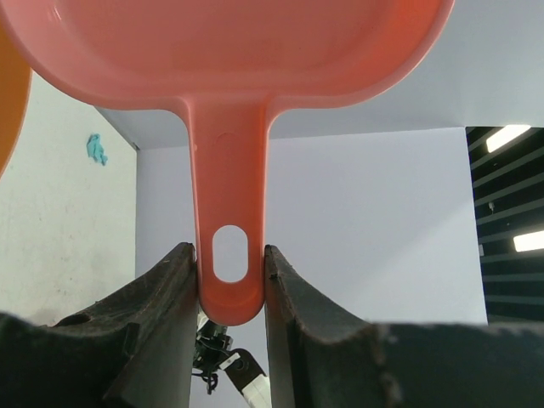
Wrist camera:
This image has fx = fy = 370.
The depth of pixel x=494, y=165 is 123 in.
Seen from the camera, pixel x=78, y=235 lies at a depth of 26 in.
Measured in 3D, the distance from pixel x=368, y=194 to pixel x=393, y=41 is 37 in.
